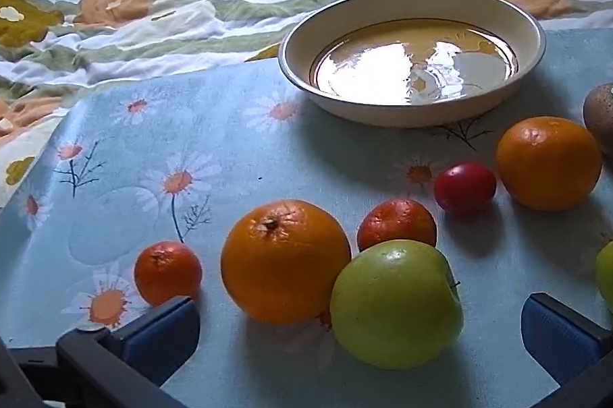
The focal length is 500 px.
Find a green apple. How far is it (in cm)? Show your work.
Position in the image: (396, 304)
Edges: (379, 243), (409, 369)
Size in the image = sqrt((409 - 379)^2 + (369 - 243)^2) = 130 px
Real size: about 5.2 cm
Depth = focal length * real size / size in the image = 500 * 5.2 / 130 = 20.0 cm
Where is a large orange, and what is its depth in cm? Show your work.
Position in the image: (285, 259)
Edges: (255, 320), (309, 203)
Size in the image = sqrt((309 - 255)^2 + (320 - 203)^2) = 129 px
Real size: about 5.8 cm
Depth = focal length * real size / size in the image = 500 * 5.8 / 129 = 22.5 cm
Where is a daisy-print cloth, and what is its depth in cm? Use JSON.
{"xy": [248, 151], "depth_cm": 33.7}
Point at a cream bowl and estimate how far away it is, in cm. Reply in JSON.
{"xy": [411, 53], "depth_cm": 39.6}
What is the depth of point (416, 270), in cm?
19.1
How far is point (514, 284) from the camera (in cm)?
23.4
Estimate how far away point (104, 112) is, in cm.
40.8
